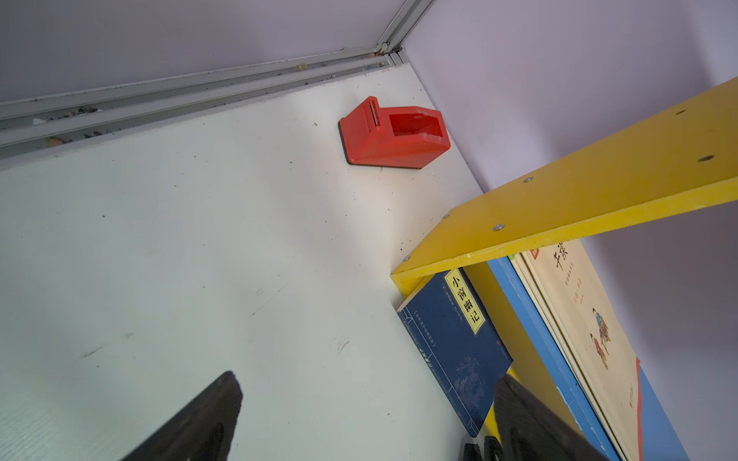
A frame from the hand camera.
- the spot at pixel x=594, y=322 camera depth: 0.302 meters.
- depth offset the spot at pixel x=69, y=53 relative to the spot at pixel x=65, y=340: 0.031 meters.
- depth at the spot at pixel x=465, y=15: 0.455 meters.
- farther one between the spot at pixel x=134, y=216 and the spot at pixel x=587, y=27: The spot at pixel x=587, y=27.
